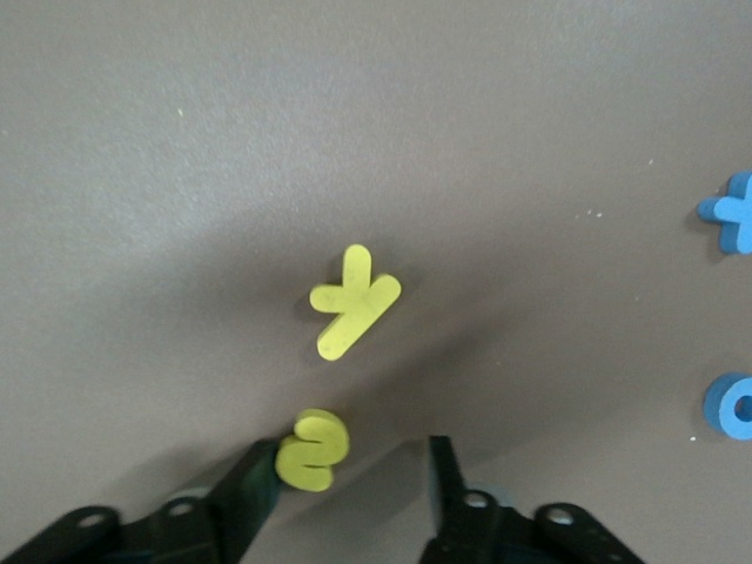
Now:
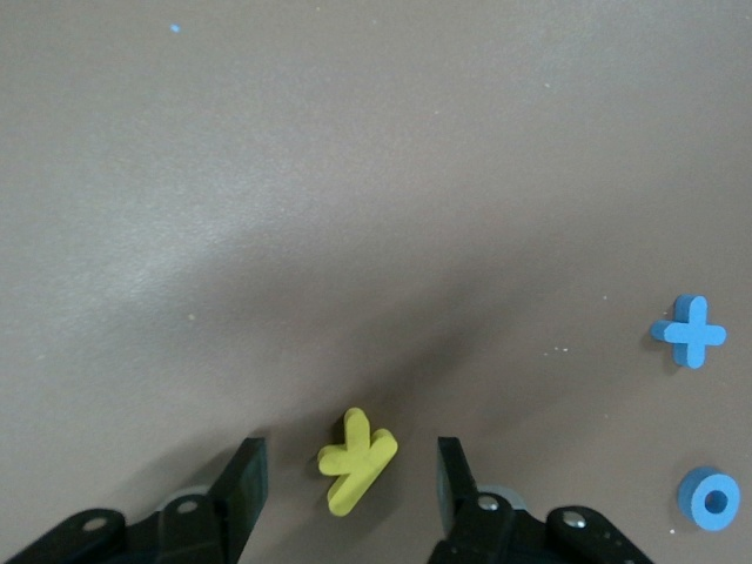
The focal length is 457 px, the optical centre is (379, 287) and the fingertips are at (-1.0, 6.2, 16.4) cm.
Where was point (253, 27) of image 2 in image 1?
out of view
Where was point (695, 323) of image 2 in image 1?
[750, 201]
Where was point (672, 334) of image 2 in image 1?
[724, 210]
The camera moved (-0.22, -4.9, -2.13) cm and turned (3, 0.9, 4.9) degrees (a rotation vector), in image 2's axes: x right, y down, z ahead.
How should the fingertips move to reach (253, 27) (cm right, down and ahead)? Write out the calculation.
Same point in image 1: out of view, so can't triangulate
Depth ≈ 15.8 cm
Right of the camera = (x − centre x) × depth / focal length = (253 − 379) × 15.8 / 457 = -4.4 cm
Down from the camera = (y − centre y) × depth / focal length = (27 − 287) × 15.8 / 457 = -9.0 cm
From the fingertips = (right, down, depth) − fingertips = (-4.4, -9.0, 15.8) − (-1.0, 6.2, 16.4) = (-3.4, -15.2, -0.6) cm
If I closed now, would that point be between the fingertips? no
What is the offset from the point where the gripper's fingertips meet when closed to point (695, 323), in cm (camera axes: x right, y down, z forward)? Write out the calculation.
Same point in image 1: (750, 201)
Lens distortion: small
Corrected for the turn = (750, 201) rotated by (-3, -0.9, -4.9) degrees = (727, 196)
Disparity in y = 196 − 323 = -127 px
Pixels from centre = 196 − 287 = -91 px
Depth = (focal length × move down − pixels from centre × move ahead) / disparity = (457 × (-4.9) − (-91) × (-2.13)) / (-127) = (-2239.3 − 193.83) / (-127) = -2433.13 / (-127) = 19.2 cm
Right of the camera = (x − centre x) × depth / focal length = (695 − 379) × 19.2 / 457 = 13.3 cm
Down from the camera = (y − centre y) × depth / focal length = (323 − 287) × 19.2 / 457 = 1.5 cm
From the fingertips = (right, down, depth) − fingertips = (13.3, 1.5, 19.2) − (-1.0, 6.2, 16.4) = (14.3, -4.7, 2.8) cm
If I closed now, would that point be between the fingertips? no
